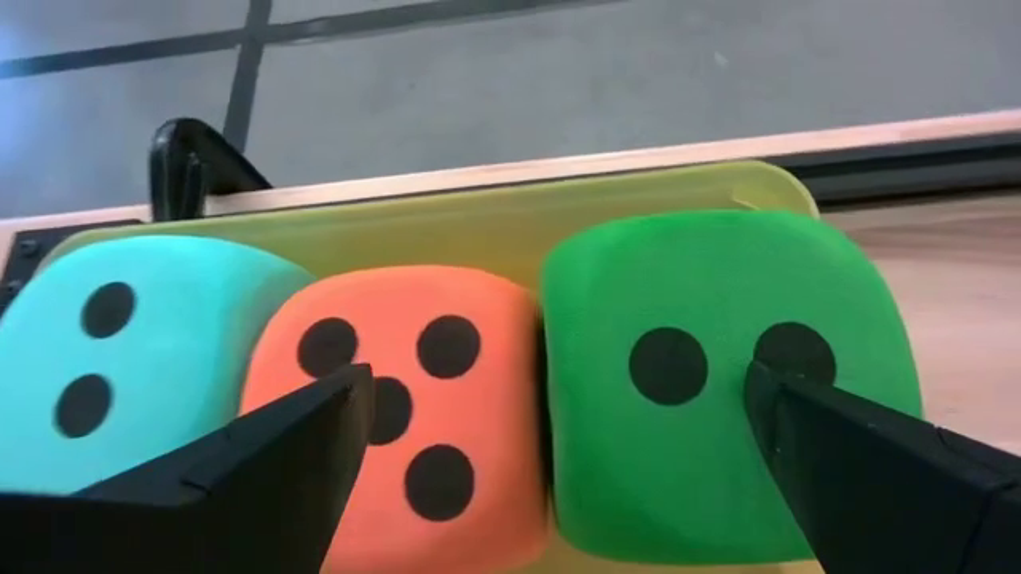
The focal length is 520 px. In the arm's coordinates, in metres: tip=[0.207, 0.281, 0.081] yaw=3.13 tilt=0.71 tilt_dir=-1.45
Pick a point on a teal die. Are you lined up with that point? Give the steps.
Teal die: at (133, 326)
Spot straight below the gripper: (564, 387)
Offset right in the picture ≈ -0.117 m
Offset up in the picture ≈ 0.020 m
Picture right, in the arm's axes = (cos(yaw), sin(yaw)) = (cos(3.13), sin(3.13)) = (-1.000, 0.012)
Picture up, in the arm's axes = (-sin(yaw), cos(yaw)) = (-0.012, -1.000)
Move = offset right × picture right + offset up × picture up = -0.117 × (-1.000, 0.012) + 0.020 × (-0.012, -1.000) = (0.117, -0.021) m
New position = tip + move = (0.207, 0.281) + (0.117, -0.021) = (0.324, 0.260) m
Length of the move = √(0.117² + (-0.021)²) = 0.119 m
Lined up (within 0.02 m)? 0.119 ≥ 0.02, so no
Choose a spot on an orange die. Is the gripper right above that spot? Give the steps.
Orange die: at (444, 515)
Spot straight below the gripper: (564, 387)
Offset right in the picture ≈ -0.028 m
Offset up in the picture ≈ -0.027 m
Picture right, in the arm's axes = (cos(yaw), sin(yaw)) = (cos(3.13), sin(3.13)) = (-1.000, 0.012)
Picture up, in the arm's axes = (-sin(yaw), cos(yaw)) = (-0.012, -1.000)
Move = offset right × picture right + offset up × picture up = -0.028 × (-1.000, 0.012) + (-0.027) × (-0.012, -1.000) = (0.028, 0.027) m
New position = tip + move = (0.207, 0.281) + (0.028, 0.027) = (0.235, 0.308) m
Length of the move = √(0.028² + 0.027²) = 0.039 m
Lined up (within 0.02 m)? 0.039 ≥ 0.02, so no
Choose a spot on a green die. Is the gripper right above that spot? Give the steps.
Green die: at (693, 292)
Spot straight below the gripper: (564, 387)
Offset right in the picture ≈ 0.031 m
Offset up in the picture ≈ 0.020 m
Picture right, in the arm's axes = (cos(yaw), sin(yaw)) = (cos(3.13), sin(3.13)) = (-1.000, 0.012)
Picture up, in the arm's axes = (-sin(yaw), cos(yaw)) = (-0.012, -1.000)
Move = offset right × picture right + offset up × picture up = 0.031 × (-1.000, 0.012) + 0.020 × (-0.012, -1.000) = (-0.031, -0.020) m
New position = tip + move = (0.207, 0.281) + (-0.031, -0.020) = (0.176, 0.261) m
Length of the move = √((-0.031)² + (-0.020)²) = 0.037 m
Lined up (within 0.02 m)? 0.037 ≥ 0.02, so no
